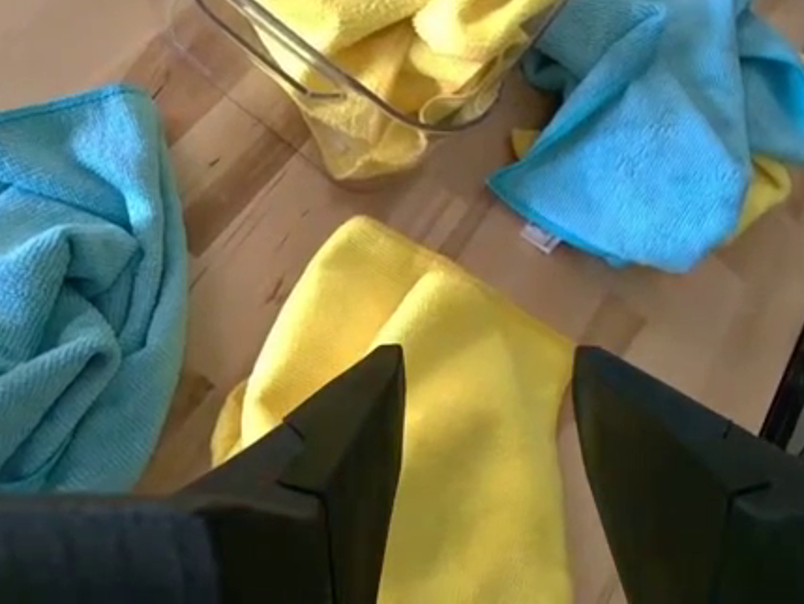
<question>How should I move — left/right, up/down — so the gripper aims at the yellow towel at (437, 379)?</question>
<answer>left: 0.5 inches / down: 3.2 inches</answer>
<question>how far forward must the claw go to be level with the yellow towel at (437, 379)</question>
<answer>about 5.5 inches</answer>
